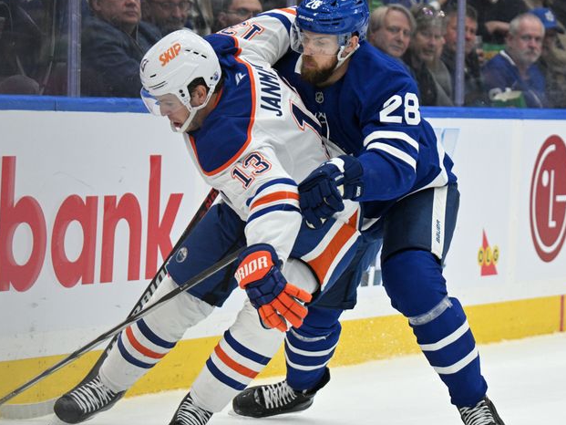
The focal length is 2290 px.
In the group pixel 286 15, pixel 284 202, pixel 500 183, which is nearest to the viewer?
pixel 284 202

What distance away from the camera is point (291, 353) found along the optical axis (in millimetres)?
6619

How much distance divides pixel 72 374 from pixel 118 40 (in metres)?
1.08

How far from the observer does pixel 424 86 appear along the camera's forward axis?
29.3 ft

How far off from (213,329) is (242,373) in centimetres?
196

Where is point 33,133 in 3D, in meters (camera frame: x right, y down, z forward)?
(-0.71, -0.22, 6.51)

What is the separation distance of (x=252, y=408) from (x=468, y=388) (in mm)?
1135

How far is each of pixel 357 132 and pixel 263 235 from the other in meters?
0.85

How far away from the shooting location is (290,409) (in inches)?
266

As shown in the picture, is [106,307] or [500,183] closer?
[106,307]

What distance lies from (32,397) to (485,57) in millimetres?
3416

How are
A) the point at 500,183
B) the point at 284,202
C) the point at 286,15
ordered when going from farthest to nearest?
1. the point at 500,183
2. the point at 286,15
3. the point at 284,202

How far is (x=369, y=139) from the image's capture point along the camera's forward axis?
5516 mm

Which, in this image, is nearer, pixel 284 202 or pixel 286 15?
pixel 284 202

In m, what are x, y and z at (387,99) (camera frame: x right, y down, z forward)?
(0.26, -0.28, 5.61)

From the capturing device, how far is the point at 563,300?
32.3ft

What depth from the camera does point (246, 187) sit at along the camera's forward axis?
5.26m

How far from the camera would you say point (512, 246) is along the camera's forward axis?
938cm

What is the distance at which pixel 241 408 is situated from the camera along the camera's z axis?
265 inches

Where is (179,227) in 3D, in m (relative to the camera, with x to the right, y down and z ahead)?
(-0.33, 0.05, 7.32)

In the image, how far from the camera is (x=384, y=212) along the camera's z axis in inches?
238

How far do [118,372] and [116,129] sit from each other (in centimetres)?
107

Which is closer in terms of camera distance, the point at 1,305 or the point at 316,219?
the point at 316,219
